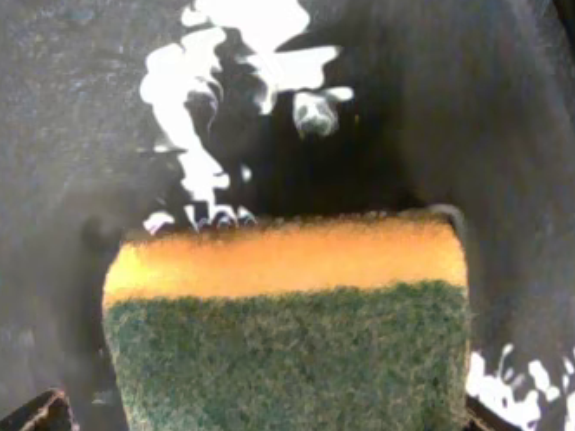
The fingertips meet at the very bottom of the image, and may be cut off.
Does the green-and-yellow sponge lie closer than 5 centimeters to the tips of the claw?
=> Yes.
